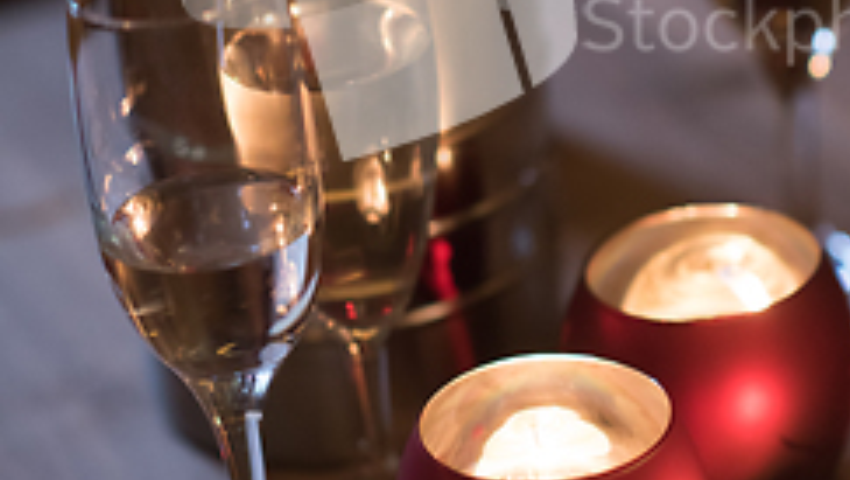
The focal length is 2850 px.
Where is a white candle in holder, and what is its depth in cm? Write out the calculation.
Location: (708, 278)
Edges: (627, 289), (802, 271)
Span in the image = sqrt((802 - 627)^2 + (289 - 271)^2) = 176 px
Actual span: about 5.0 cm
Distance = focal length * actual span / span in the image = 2850 * 5.0 / 176 = 81.0 cm
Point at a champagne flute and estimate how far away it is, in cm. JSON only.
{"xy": [215, 282], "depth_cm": 72.0}
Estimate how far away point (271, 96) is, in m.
0.735
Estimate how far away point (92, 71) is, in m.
0.728
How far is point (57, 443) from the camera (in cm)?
88.0
